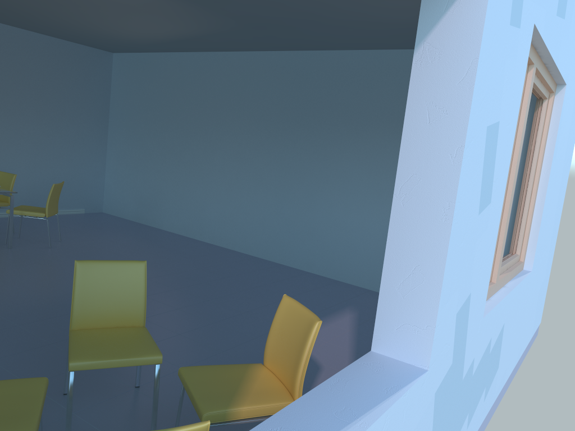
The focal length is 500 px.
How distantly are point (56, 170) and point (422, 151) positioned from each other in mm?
6854

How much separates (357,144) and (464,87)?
3.88 metres

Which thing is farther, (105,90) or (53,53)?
(105,90)

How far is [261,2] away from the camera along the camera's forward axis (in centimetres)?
405

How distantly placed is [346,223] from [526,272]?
2.22 meters

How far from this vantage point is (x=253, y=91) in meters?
6.15

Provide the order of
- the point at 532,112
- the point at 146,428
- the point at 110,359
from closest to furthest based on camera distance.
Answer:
the point at 110,359 < the point at 146,428 < the point at 532,112

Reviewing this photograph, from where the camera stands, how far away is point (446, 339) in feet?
5.61

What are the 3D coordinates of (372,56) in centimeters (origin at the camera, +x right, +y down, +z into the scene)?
(90, -170, 533)

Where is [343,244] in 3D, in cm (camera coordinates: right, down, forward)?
(60, 31, 537)

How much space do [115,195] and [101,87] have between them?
166 centimetres

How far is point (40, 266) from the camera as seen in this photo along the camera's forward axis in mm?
4658

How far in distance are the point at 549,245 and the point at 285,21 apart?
3.02m

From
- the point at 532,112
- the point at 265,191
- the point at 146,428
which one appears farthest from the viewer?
the point at 265,191

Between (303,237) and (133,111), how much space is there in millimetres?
3551

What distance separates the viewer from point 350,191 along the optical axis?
5.33 meters

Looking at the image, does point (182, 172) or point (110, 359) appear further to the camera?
point (182, 172)

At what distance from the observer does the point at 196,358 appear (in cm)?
310

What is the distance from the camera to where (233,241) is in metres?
6.33

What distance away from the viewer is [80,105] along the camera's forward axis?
7.38 meters

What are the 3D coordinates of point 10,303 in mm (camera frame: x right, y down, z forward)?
(-2039, 647, 3663)

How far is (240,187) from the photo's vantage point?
6.23 m

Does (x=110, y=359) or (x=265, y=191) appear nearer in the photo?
(x=110, y=359)
